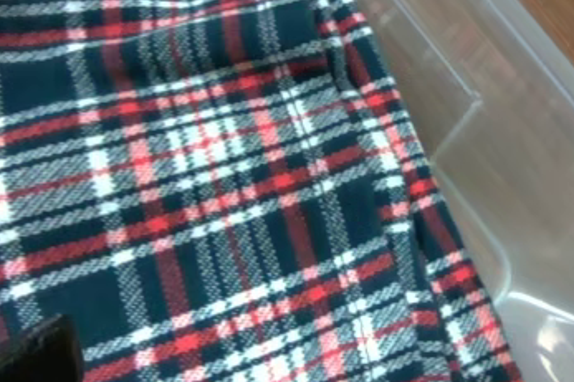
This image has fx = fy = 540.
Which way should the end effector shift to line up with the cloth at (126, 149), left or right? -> Left.
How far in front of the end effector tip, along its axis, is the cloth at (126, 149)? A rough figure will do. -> 8 cm.
